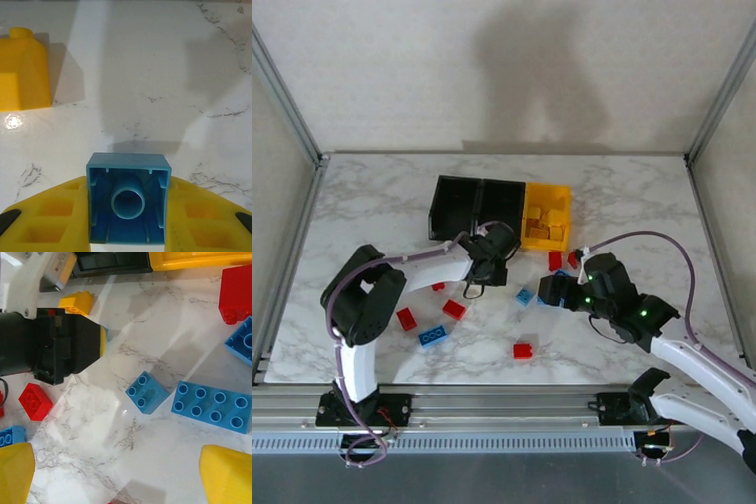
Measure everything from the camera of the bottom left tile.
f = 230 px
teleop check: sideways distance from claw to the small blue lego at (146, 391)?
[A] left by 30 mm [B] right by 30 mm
[B]
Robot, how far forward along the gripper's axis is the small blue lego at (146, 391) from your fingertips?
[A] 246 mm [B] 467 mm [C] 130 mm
[C]
